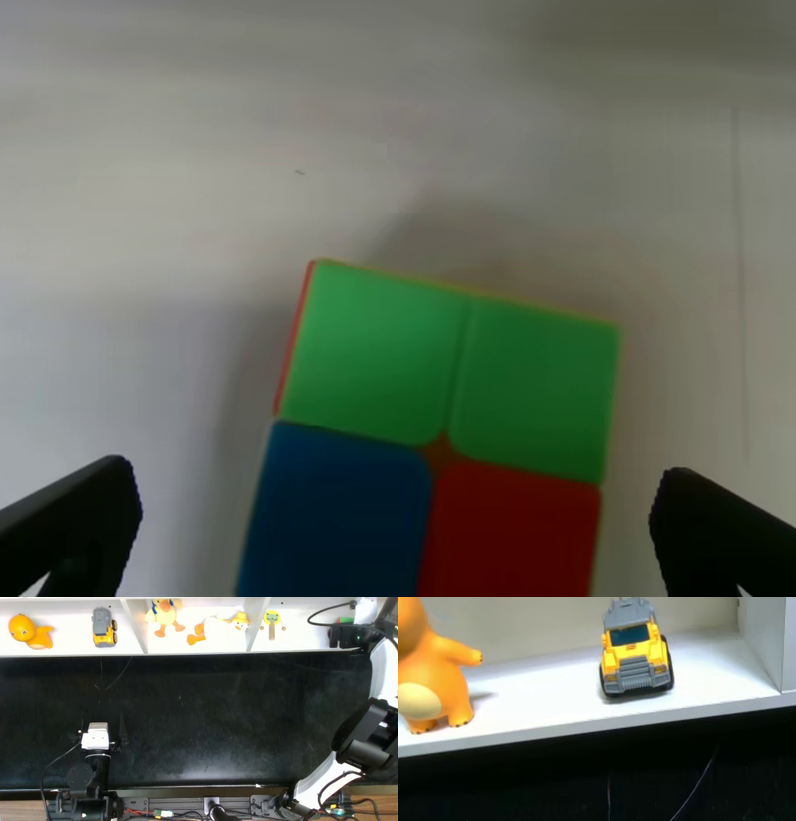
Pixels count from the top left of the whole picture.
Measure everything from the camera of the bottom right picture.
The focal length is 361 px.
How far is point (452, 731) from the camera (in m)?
0.33
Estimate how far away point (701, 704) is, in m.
0.29
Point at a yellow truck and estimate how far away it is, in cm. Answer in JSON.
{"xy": [635, 648], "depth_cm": 30.6}
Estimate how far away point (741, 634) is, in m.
0.40
